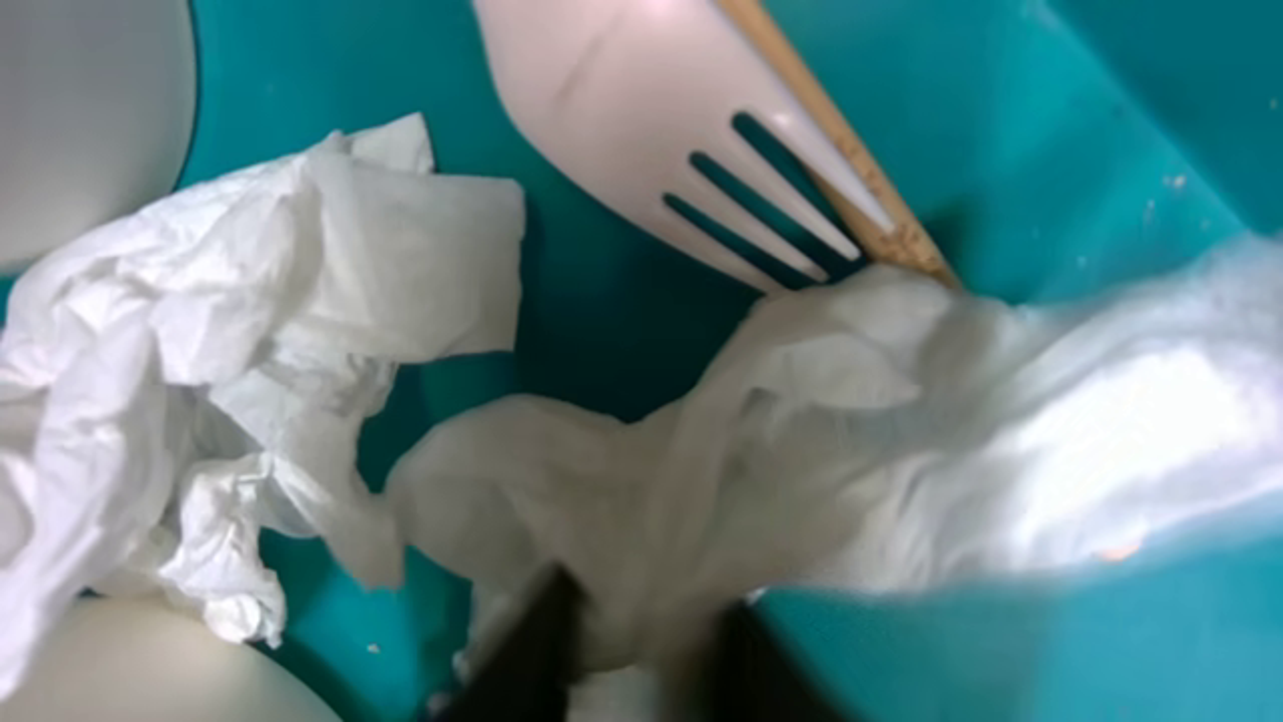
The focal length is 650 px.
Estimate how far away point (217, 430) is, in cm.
8.8
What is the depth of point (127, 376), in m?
0.080
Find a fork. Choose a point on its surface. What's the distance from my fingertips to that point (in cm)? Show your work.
Where the fingertips would meet: pixel (637, 593), depth: about 9.5 cm
Fork: pixel (610, 101), depth: about 7.1 cm
Ahead = object depth - fingertip depth = 7.1 - 9.5 = -2.4 cm
Right of the fingertips: about -0.3 cm
Down from the fingertips: about -6.2 cm
Distance = sqrt(ahead^2 + right^2 + down^2) = sqrt((-2.4)^2 + (-0.3)^2 + (-6.2)^2) = 6.7 cm
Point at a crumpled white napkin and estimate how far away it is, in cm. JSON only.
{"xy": [842, 472], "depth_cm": 7.7}
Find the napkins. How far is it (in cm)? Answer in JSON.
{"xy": [221, 343], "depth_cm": 7.8}
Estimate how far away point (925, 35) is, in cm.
7.6
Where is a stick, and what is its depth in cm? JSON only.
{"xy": [921, 249], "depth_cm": 7.9}
